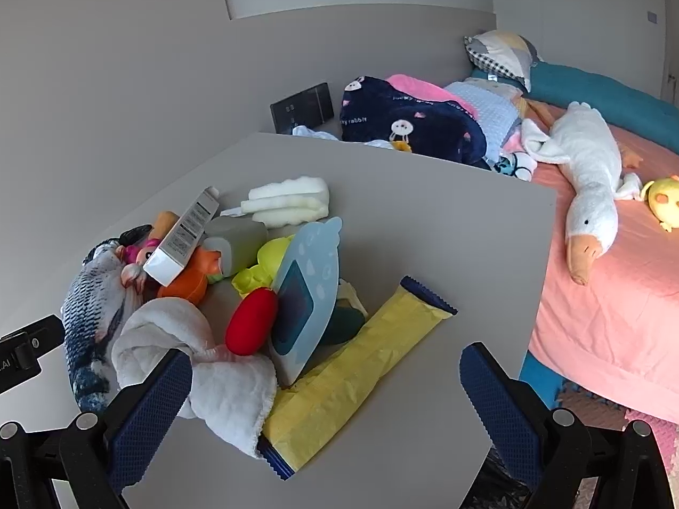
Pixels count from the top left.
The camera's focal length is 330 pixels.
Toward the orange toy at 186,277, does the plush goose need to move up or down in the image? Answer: down
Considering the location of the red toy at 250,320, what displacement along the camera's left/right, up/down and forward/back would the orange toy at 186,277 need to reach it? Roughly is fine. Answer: right by 3 inches; down by 1 inch; back by 2 inches
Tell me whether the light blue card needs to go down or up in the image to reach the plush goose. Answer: up
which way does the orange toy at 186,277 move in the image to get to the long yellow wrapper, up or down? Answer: down
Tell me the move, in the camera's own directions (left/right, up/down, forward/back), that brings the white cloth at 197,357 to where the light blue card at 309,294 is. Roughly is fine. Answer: right by 3 inches; up by 2 inches; forward by 0 inches
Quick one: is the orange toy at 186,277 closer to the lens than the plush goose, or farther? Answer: closer
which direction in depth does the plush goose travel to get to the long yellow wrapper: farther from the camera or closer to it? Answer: closer
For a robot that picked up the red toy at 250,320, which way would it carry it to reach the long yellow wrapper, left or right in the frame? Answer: right
